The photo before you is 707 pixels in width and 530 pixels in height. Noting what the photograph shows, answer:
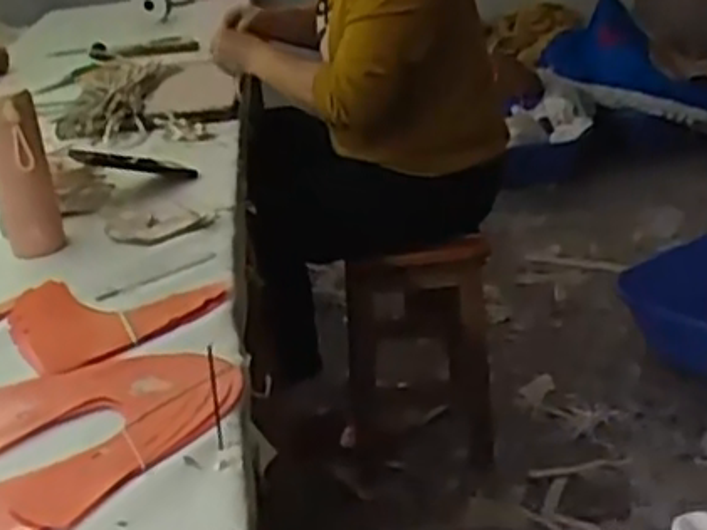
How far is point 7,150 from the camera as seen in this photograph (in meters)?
1.153

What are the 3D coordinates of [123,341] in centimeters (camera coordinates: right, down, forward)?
(-22.1, 7.3, 94.8)

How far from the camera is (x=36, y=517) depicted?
0.701 m

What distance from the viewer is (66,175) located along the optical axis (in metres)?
1.371

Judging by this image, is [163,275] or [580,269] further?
[580,269]

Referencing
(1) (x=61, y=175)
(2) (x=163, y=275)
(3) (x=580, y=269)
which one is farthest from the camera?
(3) (x=580, y=269)

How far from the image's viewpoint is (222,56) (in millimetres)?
1781

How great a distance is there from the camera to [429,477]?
1.889m

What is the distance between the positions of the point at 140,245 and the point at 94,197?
202 mm

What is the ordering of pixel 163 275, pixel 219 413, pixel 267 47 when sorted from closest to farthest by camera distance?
1. pixel 219 413
2. pixel 163 275
3. pixel 267 47

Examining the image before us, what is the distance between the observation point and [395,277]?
1728mm

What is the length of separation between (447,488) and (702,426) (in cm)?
51.5

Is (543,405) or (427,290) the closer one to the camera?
(427,290)

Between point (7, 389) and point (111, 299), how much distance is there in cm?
19.4

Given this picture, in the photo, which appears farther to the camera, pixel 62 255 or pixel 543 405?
pixel 543 405

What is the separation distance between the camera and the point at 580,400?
2080mm

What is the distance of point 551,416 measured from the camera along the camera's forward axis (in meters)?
2.025

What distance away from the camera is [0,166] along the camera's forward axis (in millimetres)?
1163

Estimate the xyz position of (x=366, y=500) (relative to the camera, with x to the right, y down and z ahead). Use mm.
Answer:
(24, 424, 1788)

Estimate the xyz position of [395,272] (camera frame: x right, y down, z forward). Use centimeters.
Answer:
(7.2, 1.3, 171.6)

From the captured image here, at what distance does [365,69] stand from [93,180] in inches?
18.04

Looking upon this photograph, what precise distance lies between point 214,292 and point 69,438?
0.262m

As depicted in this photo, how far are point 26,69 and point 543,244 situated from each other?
152.9 centimetres
